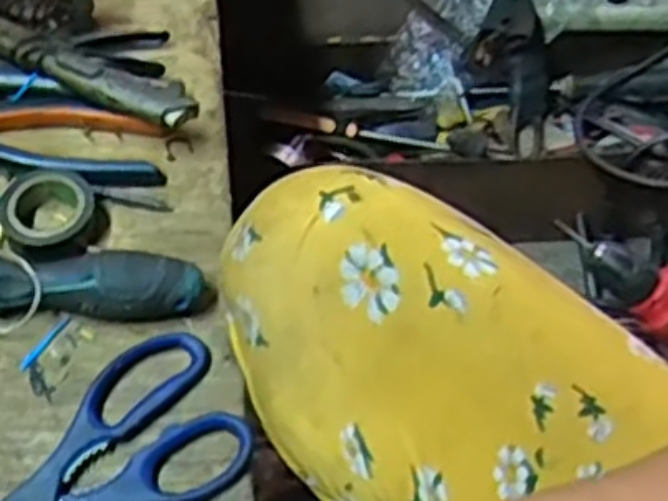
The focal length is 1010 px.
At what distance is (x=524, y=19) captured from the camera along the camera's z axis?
90.6cm

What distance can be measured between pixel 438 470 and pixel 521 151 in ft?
1.716

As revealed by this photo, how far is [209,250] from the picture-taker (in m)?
0.557

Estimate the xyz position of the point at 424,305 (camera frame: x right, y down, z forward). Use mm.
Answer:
(39, 24, 462)

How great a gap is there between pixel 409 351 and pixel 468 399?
0.033m

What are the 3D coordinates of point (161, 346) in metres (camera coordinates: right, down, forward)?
(-0.089, 0.050, 0.519)

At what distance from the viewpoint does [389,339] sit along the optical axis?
46.1 cm

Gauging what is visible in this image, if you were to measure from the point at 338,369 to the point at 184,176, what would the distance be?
0.554 feet

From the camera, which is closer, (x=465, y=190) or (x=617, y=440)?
(x=617, y=440)

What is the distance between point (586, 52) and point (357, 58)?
204 millimetres

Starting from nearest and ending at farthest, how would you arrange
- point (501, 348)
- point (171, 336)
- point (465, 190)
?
point (501, 348)
point (171, 336)
point (465, 190)

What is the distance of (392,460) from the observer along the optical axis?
0.473 m

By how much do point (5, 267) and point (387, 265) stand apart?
195mm

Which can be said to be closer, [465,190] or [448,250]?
[448,250]

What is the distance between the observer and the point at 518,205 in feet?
3.012

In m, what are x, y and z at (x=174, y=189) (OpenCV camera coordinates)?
(-0.091, -0.035, 0.569)

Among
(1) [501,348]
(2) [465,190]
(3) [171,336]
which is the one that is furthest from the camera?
(2) [465,190]

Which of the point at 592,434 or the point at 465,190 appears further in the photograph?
the point at 465,190

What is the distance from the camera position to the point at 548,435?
0.463 metres

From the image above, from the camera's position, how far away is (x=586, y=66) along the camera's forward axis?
93.8cm

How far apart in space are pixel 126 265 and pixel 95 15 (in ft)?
0.703

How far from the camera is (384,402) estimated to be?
466 mm

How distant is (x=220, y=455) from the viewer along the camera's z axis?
19.55 inches
